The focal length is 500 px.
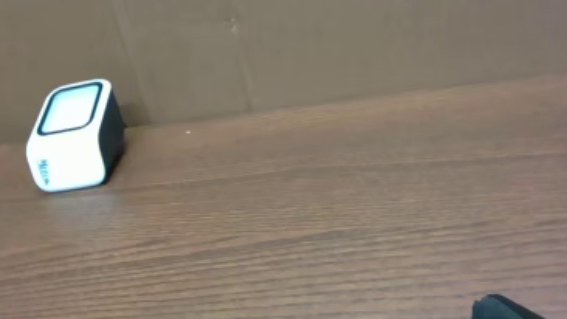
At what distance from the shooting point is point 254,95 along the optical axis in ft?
2.120

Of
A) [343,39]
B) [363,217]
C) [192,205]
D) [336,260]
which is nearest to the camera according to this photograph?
[336,260]

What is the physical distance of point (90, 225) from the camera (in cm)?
48.5

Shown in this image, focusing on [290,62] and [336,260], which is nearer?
[336,260]

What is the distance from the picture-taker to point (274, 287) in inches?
14.44

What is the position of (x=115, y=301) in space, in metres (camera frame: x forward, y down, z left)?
(0.382, 0.110, 0.130)

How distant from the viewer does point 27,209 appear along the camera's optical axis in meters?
0.535

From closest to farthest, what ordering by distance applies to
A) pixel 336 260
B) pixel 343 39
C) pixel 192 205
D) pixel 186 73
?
1. pixel 336 260
2. pixel 192 205
3. pixel 343 39
4. pixel 186 73

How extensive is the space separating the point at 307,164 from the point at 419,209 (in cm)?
13.0

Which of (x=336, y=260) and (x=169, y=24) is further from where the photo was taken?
(x=169, y=24)

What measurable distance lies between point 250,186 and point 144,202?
0.363 feet

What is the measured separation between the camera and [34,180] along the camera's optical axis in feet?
1.967

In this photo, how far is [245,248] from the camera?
16.19 inches

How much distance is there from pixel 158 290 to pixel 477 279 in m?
0.227

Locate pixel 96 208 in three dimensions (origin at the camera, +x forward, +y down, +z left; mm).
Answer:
(510, 51, 195)

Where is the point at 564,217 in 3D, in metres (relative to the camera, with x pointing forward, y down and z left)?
(0.379, 0.041, -0.198)

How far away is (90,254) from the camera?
17.35 inches

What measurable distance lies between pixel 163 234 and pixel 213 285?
0.307ft

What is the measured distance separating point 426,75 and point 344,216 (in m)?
0.258

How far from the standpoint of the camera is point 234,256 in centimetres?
40.6

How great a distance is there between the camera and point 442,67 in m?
0.596

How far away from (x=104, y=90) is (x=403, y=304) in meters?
0.421
